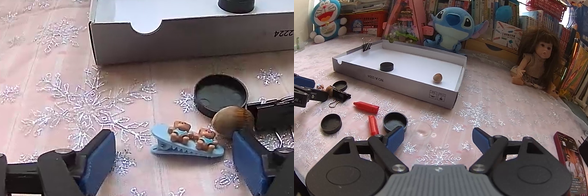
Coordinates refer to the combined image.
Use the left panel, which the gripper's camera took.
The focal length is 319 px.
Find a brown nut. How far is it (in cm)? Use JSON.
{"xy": [232, 119], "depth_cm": 16.8}
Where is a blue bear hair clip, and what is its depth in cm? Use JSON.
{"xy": [188, 145], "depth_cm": 16.1}
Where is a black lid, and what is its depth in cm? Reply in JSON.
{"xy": [221, 89], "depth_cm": 20.1}
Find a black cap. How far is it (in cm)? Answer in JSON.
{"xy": [236, 0], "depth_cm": 27.9}
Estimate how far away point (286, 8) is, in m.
0.292
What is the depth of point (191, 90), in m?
0.206
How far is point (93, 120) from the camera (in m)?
0.184
